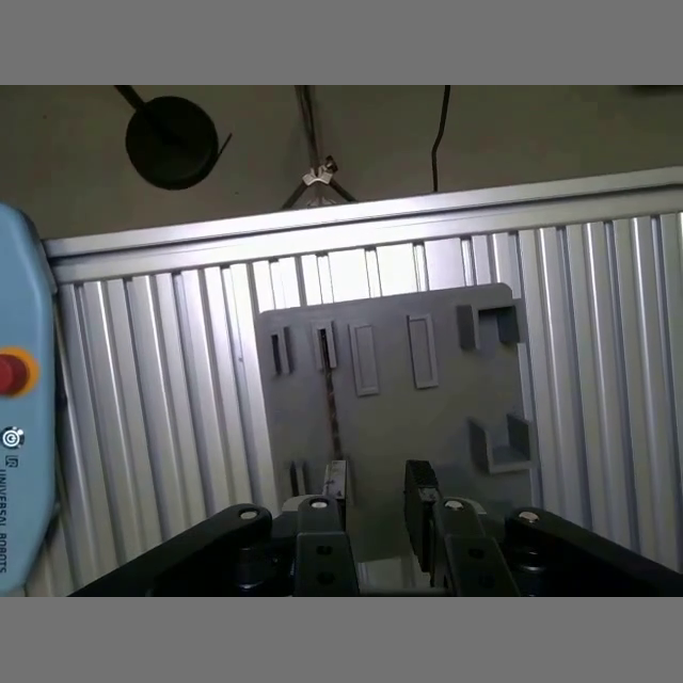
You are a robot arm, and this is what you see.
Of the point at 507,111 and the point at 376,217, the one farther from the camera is the point at 507,111.
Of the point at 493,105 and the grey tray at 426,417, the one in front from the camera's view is the grey tray at 426,417.
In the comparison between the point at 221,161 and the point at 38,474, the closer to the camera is the point at 38,474.
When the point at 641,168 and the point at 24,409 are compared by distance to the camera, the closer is the point at 24,409.
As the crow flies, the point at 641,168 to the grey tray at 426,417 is one thousand two hundred thirty millimetres.
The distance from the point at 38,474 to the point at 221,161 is nine hundred ninety-nine millimetres.
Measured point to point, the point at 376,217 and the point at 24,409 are three hundred five millimetres apart.
